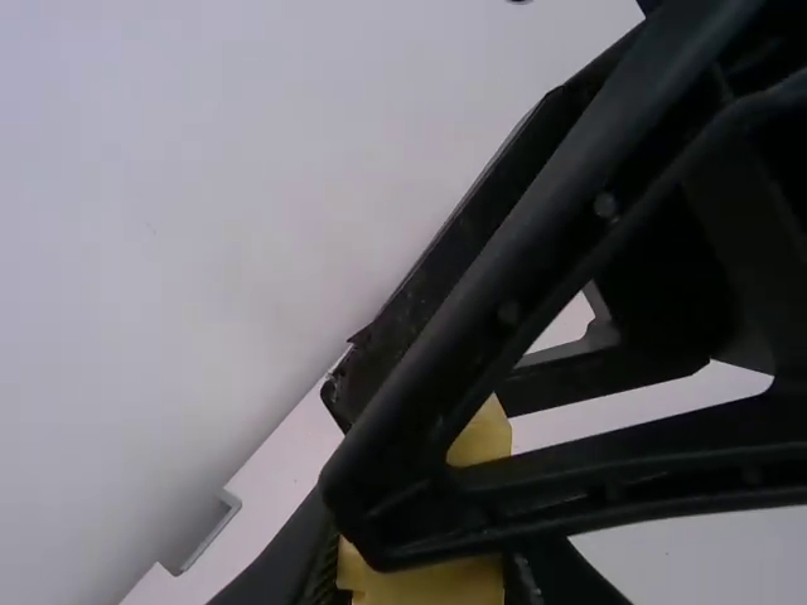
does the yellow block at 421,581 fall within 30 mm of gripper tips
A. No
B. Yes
B.

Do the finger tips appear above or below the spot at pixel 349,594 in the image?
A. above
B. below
A.

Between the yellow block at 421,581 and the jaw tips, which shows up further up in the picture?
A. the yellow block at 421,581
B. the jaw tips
B.

